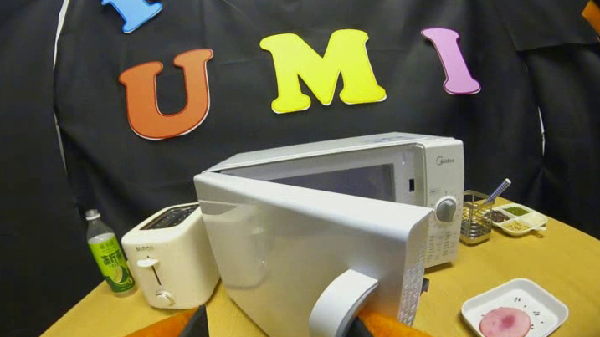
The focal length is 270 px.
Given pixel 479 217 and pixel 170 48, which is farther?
pixel 170 48

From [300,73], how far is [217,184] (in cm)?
58.2

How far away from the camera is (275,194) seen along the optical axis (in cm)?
19.8

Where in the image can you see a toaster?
[169, 264]

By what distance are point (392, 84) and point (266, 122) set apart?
0.41 metres

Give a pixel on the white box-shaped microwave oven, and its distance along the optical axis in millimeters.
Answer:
[349,222], 135 millimeters

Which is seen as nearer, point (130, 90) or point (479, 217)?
point (479, 217)

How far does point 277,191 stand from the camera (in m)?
0.20

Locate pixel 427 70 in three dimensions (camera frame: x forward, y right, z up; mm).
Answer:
(742, 411, 365)

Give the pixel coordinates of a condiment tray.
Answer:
[520,219]

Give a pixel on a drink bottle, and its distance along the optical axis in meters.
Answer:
[110,253], 0.376 meters

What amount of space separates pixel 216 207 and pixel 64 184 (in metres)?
0.67

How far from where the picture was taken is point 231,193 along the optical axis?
0.821ft

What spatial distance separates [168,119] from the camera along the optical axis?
689mm

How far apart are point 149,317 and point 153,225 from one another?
0.19 metres

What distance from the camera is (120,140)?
66.0cm

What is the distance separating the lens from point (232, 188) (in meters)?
0.25

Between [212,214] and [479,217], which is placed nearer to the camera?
[212,214]

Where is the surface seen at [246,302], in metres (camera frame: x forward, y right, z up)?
(0.304, -0.068, -0.198)

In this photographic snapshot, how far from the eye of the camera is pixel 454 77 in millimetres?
742

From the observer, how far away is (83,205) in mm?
624
